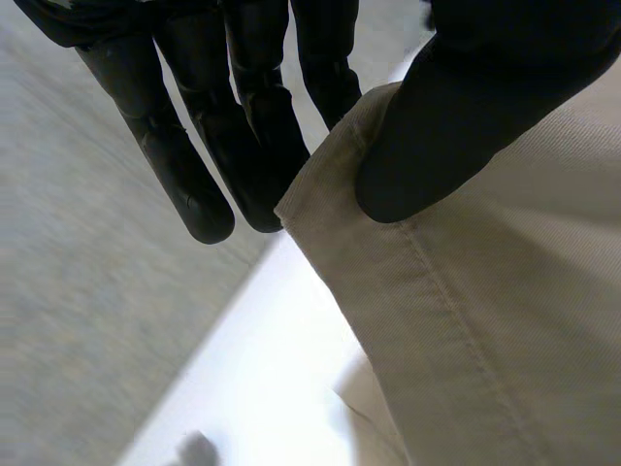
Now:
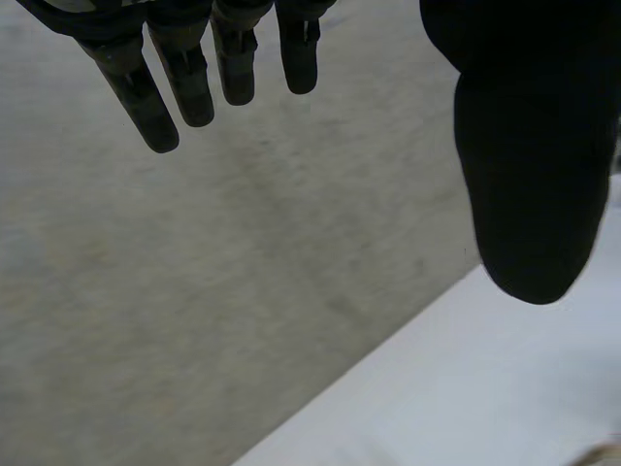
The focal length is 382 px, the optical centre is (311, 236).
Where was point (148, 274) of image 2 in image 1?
[8, 246]
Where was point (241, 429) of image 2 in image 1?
[168, 359]
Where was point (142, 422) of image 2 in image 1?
[63, 389]
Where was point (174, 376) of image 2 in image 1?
[80, 336]
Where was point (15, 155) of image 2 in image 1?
out of view
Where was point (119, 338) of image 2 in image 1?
[1, 320]
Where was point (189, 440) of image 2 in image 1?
[120, 386]
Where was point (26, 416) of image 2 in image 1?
out of view
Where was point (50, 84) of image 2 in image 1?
out of view
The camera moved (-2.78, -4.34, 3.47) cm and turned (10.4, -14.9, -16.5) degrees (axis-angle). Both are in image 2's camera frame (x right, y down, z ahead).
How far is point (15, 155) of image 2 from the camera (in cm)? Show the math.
In image 1: out of view, so can't triangulate
Estimated depth ≈ 58.2 cm
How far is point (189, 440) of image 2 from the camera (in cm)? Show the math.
In image 1: (120, 386)
Lens distortion: small
Without the rotation = (120, 386) rotated by (-10.4, 14.9, 16.5) degrees = (180, 404)
Disparity in y = 404 - 440 = -36 px
Pixels from centre = 404 - 236 = 168 px
Depth = (focal length * move down - pixels from centre * move ahead) / disparity = (382 * (-4.34) - 168 * 3.47) / (-36) = (-1657.88 - 582.96) / (-36) = -2240.84 / (-36) = 62.2 cm
